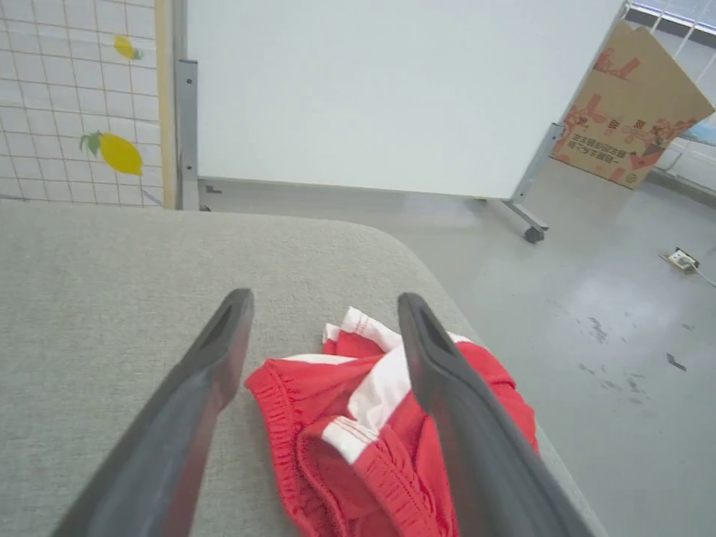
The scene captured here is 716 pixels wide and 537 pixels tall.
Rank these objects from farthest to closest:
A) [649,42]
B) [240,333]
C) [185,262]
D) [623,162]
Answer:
[623,162] → [649,42] → [185,262] → [240,333]

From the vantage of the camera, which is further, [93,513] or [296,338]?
[296,338]

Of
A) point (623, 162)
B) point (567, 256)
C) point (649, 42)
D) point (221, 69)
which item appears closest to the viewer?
point (221, 69)

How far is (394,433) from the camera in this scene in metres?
0.21

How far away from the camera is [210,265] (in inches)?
11.84

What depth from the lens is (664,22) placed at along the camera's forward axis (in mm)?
2112

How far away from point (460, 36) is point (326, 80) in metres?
0.35

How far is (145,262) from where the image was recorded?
11.01 inches

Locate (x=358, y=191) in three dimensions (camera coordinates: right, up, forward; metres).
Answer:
(0.000, 0.251, 1.211)

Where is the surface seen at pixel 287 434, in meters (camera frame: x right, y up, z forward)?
(-0.037, -0.087, 0.191)

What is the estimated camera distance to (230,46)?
774 millimetres

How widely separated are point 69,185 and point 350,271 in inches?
28.60

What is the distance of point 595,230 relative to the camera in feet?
5.11

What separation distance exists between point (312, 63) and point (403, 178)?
17.47 inches

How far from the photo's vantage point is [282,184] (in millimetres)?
1095

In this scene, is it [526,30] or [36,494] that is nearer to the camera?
[36,494]

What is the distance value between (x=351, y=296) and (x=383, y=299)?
32 millimetres

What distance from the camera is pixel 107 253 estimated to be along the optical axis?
27.6 centimetres

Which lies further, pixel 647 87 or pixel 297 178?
pixel 647 87

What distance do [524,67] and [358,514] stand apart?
1.19m

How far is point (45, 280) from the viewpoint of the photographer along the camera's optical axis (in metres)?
0.23

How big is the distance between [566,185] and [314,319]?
6.561 ft

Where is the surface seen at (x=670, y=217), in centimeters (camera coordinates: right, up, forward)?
(147.5, 24.3, 189.4)
